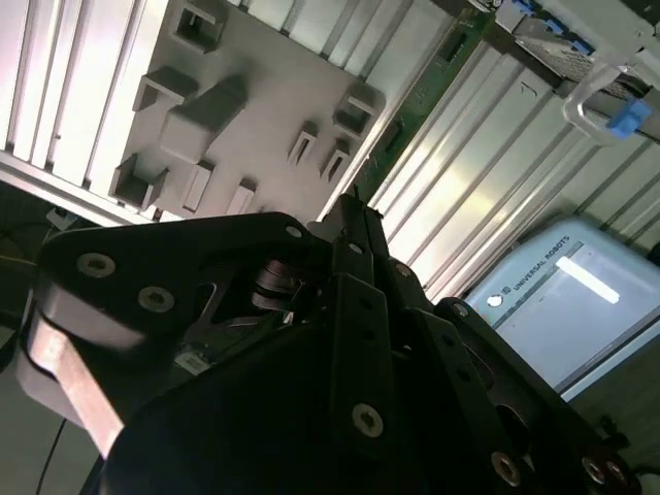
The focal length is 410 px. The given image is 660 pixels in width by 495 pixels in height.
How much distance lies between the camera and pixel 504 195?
1.433 ft

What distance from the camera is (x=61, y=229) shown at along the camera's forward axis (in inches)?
55.44

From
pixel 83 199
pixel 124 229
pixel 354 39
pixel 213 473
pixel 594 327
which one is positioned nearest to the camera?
pixel 213 473

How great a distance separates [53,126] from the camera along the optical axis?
0.408 meters

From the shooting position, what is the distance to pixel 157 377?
7.2 cm

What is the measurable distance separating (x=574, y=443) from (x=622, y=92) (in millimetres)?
250

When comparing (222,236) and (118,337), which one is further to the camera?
(222,236)

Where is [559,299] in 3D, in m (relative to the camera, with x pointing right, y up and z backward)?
(0.267, -0.064, -0.469)

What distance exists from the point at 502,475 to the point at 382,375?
2.5cm

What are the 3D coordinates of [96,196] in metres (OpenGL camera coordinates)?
(-0.256, 0.053, -0.447)

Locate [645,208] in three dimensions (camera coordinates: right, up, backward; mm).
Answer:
(345, 39, -440)

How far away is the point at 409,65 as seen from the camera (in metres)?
0.372

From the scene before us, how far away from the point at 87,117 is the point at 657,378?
227.2cm

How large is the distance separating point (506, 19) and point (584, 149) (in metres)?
0.161

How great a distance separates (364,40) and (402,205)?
0.170 metres

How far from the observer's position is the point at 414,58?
36.8 centimetres

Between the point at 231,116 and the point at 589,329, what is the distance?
0.479 meters

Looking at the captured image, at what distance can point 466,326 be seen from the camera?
0.117 meters

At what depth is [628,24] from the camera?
7.96 inches

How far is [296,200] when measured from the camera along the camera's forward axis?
437mm

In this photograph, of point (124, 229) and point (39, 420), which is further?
point (39, 420)

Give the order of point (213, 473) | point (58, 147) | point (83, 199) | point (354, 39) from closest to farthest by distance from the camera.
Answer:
1. point (213, 473)
2. point (354, 39)
3. point (58, 147)
4. point (83, 199)

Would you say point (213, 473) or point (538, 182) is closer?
point (213, 473)
